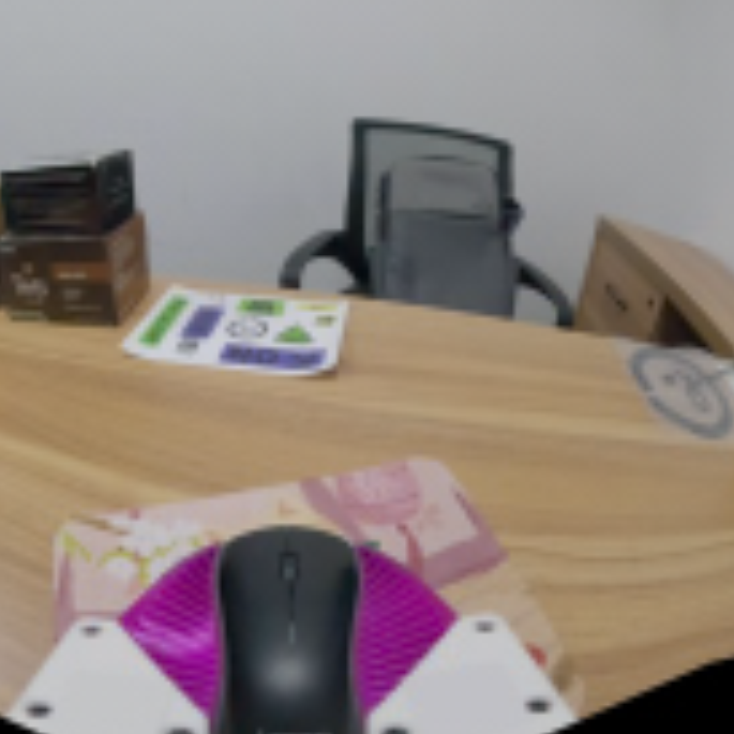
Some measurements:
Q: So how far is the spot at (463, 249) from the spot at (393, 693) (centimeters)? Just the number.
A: 101.4
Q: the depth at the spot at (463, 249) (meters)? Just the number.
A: 1.013
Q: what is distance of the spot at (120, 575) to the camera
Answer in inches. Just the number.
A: 8.5
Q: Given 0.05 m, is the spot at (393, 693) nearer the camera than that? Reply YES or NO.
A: NO
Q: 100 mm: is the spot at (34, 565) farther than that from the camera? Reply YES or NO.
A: YES
